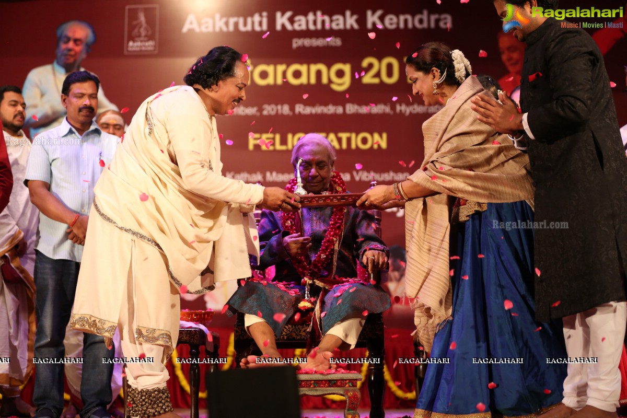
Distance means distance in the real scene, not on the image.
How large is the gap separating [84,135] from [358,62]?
7.77ft

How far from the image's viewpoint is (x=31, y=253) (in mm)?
4832

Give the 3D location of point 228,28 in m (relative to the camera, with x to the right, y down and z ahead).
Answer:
(-0.74, -1.57, 5.67)

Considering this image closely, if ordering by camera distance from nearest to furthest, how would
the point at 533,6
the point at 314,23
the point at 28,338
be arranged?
the point at 533,6 → the point at 28,338 → the point at 314,23

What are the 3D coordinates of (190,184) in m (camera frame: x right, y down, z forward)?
(-0.60, -0.12, 3.16)

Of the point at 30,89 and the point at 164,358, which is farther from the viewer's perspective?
the point at 30,89

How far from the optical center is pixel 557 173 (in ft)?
9.48

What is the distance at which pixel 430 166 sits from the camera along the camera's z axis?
3.27 m

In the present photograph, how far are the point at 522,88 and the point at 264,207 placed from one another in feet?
4.69

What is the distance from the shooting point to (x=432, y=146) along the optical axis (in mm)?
3352

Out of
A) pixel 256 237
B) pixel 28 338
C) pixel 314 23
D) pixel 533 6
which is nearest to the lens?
pixel 533 6

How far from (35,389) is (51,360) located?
188 mm

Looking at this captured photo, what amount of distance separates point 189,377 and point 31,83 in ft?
10.2

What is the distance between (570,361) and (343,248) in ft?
5.30

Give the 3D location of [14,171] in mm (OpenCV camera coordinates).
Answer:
(-2239, -283, 4891)

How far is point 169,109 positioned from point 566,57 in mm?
1863

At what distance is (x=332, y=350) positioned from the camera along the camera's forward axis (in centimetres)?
350

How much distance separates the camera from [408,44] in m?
5.50

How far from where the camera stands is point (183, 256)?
317cm

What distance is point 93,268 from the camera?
316cm

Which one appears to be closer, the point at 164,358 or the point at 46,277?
the point at 164,358

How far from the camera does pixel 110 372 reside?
400 cm
